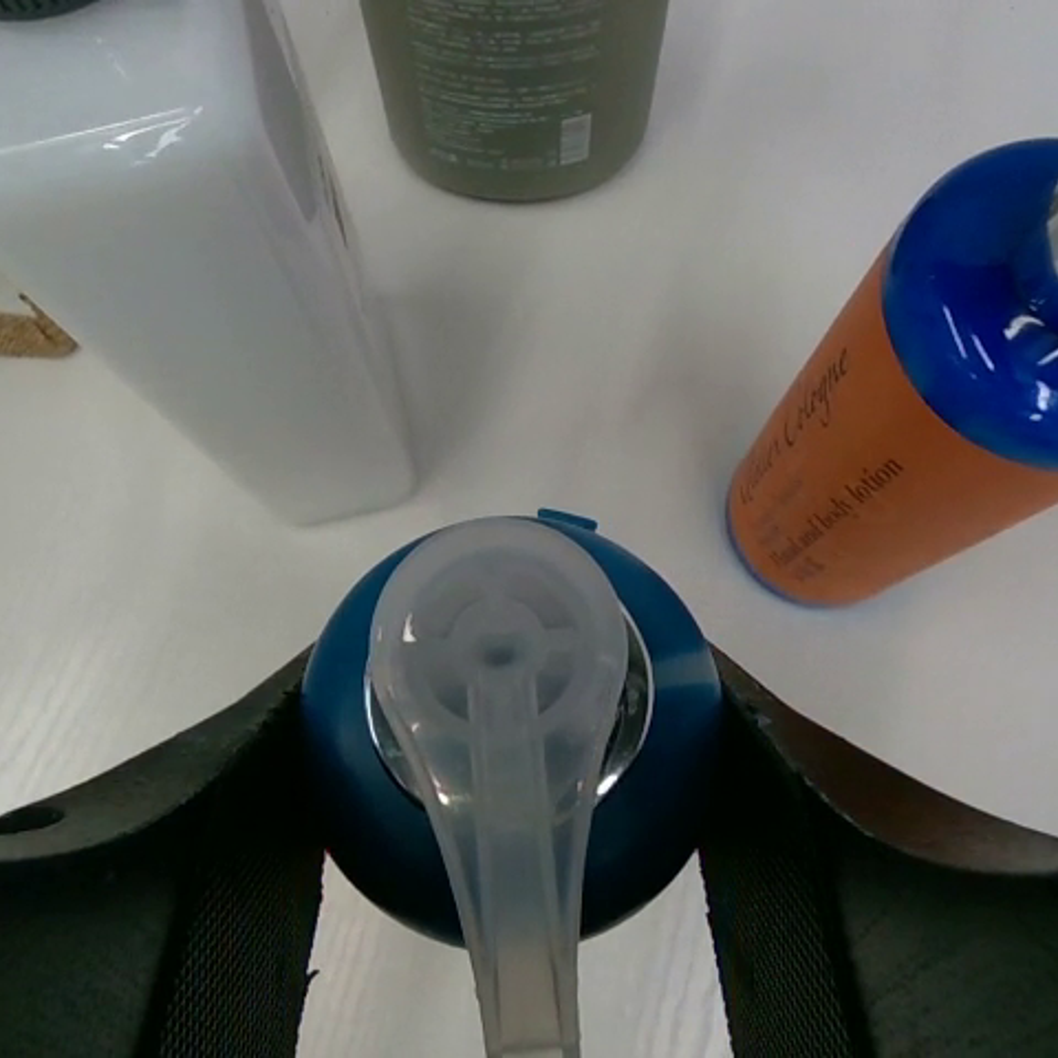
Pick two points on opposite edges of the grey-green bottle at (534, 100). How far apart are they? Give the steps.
True size ≈ 8.1 cm
Edge pixels: (384, 100), (649, 100)
Size in the image = 649 - 384 = 265 px
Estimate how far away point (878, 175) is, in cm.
29.4
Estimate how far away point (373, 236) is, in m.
0.29
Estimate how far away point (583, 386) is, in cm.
27.3
